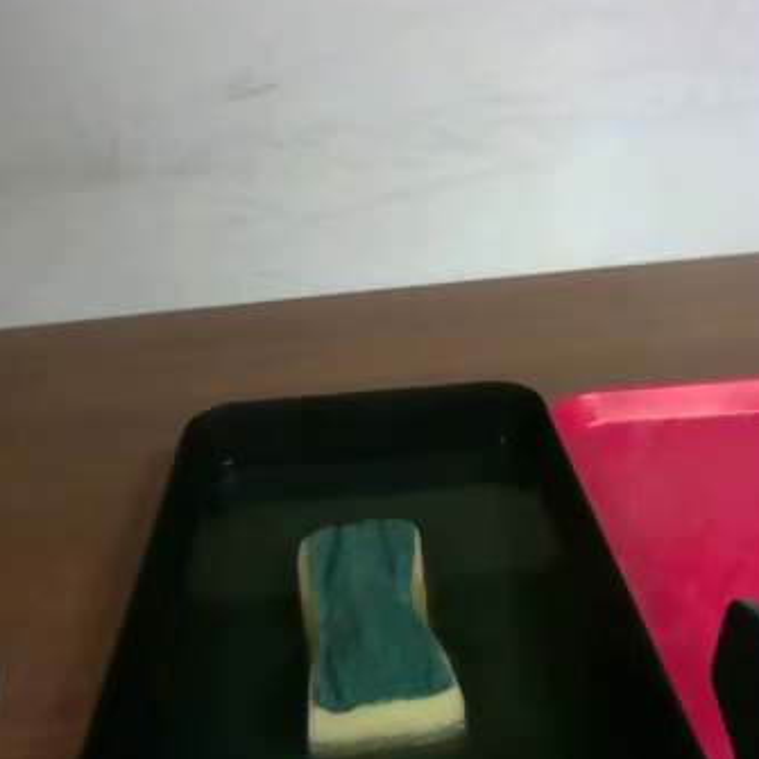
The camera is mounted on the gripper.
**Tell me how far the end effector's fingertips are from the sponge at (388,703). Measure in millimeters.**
about 177 millimeters

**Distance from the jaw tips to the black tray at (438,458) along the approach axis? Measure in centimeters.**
about 27.8 centimeters

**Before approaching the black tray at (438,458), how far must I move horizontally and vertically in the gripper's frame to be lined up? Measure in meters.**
right by 0.045 meters and down by 0.144 meters

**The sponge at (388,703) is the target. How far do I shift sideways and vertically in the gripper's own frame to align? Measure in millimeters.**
right by 11 millimeters and down by 139 millimeters

